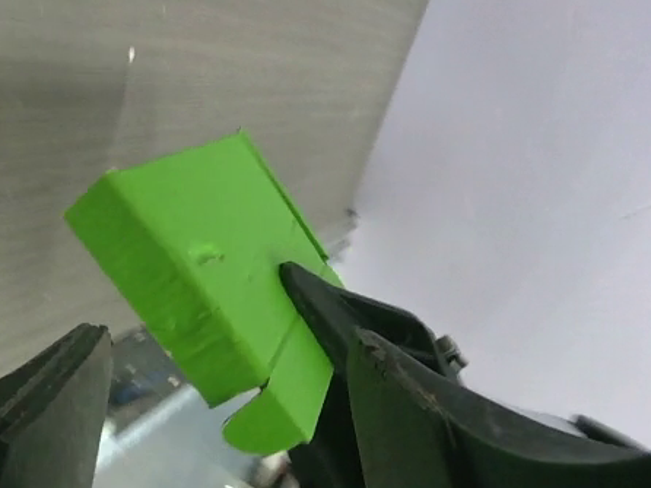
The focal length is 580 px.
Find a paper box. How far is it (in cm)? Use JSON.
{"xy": [197, 265], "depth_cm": 18.2}
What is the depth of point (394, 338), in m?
0.262
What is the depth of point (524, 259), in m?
0.733
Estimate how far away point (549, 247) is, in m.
0.715
